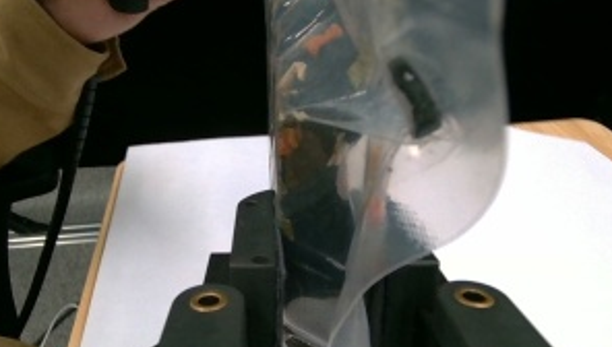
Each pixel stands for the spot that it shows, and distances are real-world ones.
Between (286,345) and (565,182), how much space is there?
17.55 inches

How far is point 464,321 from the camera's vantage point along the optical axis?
67 millimetres

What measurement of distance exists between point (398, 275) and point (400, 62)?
0.037 meters

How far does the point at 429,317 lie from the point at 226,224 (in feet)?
1.066

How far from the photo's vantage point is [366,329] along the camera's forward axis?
0.276 ft

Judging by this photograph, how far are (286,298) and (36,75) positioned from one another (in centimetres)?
27.5

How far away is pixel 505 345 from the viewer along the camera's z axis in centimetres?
6.1

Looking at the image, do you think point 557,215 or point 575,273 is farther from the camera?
point 557,215

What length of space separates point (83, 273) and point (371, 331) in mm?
1319

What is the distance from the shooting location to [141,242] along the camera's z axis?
366mm

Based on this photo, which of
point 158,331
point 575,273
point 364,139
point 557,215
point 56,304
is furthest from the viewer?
point 56,304

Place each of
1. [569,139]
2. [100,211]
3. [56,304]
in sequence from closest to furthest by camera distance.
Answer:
[569,139] < [56,304] < [100,211]

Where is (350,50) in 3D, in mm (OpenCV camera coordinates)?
(8, -22, 82)

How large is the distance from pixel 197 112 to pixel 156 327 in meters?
0.751

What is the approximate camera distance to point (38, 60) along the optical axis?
0.904ft

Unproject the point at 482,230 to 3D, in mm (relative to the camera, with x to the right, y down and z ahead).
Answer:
(149, 49, 389)

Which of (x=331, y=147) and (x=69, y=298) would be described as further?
(x=69, y=298)

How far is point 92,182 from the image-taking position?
5.051ft

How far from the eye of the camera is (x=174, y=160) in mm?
470

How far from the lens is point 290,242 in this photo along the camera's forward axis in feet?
0.274

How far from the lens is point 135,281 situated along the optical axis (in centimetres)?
33.1

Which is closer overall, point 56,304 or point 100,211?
point 56,304

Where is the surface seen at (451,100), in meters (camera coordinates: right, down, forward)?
(0.025, -0.013, 0.081)
